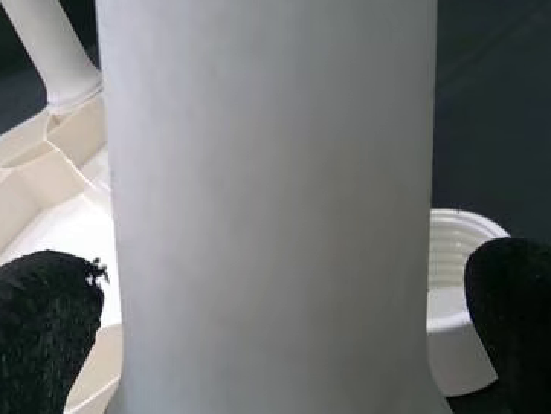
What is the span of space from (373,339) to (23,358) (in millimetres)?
41

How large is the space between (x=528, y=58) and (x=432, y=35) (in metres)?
0.294

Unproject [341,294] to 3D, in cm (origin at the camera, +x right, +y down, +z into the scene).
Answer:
(0.7, 0.9, 6.7)

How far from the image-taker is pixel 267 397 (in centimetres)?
6.9

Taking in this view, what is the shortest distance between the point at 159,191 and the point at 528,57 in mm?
312

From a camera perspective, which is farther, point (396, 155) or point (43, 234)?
point (43, 234)

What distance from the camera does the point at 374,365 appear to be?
0.070 m

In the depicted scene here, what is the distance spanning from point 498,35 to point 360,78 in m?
0.335

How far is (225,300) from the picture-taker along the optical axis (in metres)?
0.067

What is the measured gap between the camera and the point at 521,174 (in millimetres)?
262

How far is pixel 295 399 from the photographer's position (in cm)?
6.9

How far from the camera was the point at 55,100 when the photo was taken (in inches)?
15.53

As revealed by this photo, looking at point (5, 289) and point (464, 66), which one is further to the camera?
point (464, 66)

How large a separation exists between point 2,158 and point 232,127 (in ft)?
1.125

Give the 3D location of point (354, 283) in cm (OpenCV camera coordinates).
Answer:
(0.8, 0.8, 6.7)

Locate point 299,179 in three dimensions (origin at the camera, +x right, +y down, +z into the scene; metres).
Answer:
(0.002, -0.003, 0.064)

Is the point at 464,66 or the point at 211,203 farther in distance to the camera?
the point at 464,66

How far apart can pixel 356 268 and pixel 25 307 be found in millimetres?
43

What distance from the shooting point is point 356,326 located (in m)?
0.069

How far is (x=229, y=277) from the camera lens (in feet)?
0.219

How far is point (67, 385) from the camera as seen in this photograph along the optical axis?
8.6cm
